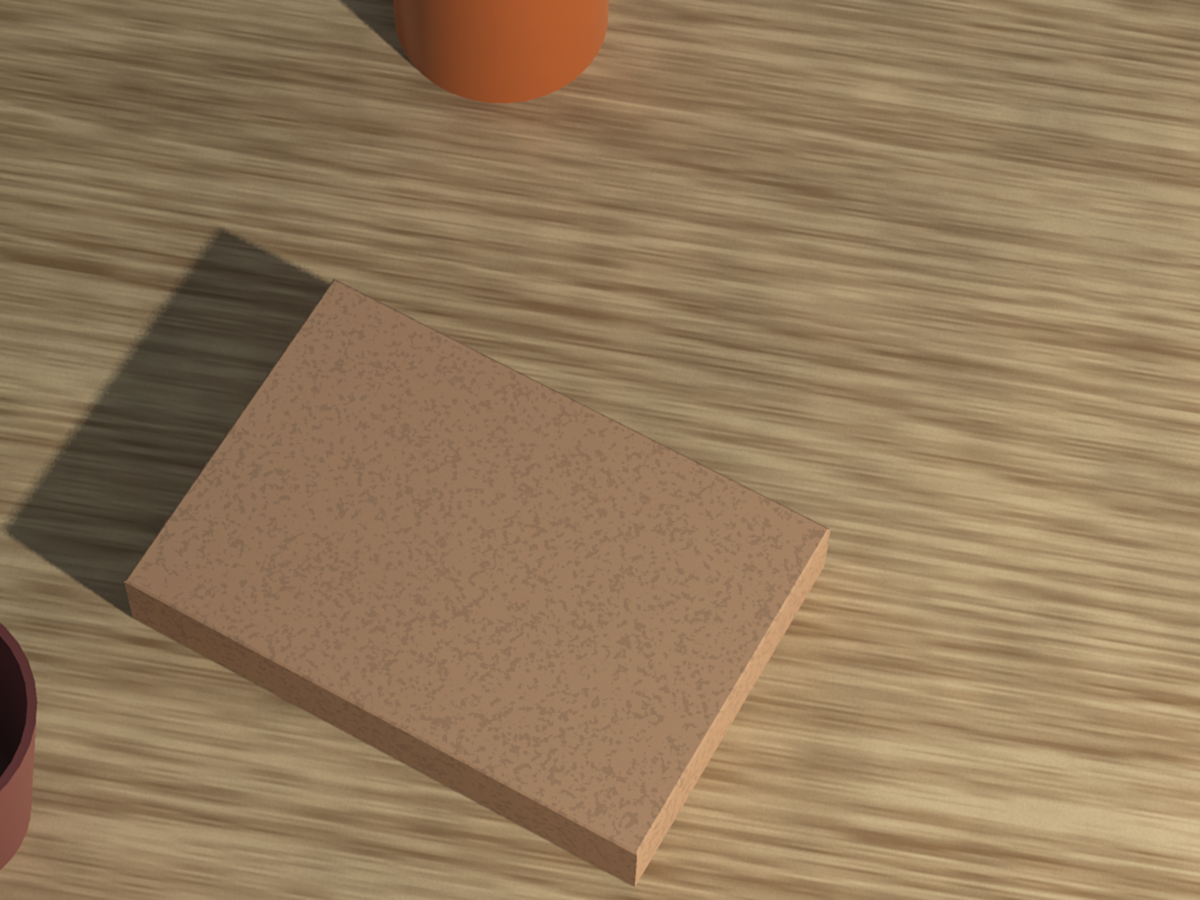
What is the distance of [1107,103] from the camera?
1280mm

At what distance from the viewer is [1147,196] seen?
126.2 centimetres

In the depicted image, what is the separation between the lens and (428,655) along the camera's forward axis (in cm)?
114.1

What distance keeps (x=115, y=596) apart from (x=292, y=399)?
90mm

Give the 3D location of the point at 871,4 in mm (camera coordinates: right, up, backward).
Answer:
(101, 166, -1298)

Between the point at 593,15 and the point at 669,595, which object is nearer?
the point at 669,595

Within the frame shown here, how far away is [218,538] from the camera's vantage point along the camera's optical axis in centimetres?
115.9

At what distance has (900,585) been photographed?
1189 millimetres

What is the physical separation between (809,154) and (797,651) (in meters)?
0.197

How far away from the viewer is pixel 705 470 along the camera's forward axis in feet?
3.851

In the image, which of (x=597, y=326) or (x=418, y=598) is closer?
(x=418, y=598)

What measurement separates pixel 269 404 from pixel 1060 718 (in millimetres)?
286

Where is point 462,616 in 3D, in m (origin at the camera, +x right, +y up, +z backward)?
(-0.045, -0.055, -1.148)

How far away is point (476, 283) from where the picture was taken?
1.241 m

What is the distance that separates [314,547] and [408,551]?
1.23 inches

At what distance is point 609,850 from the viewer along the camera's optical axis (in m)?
1.121

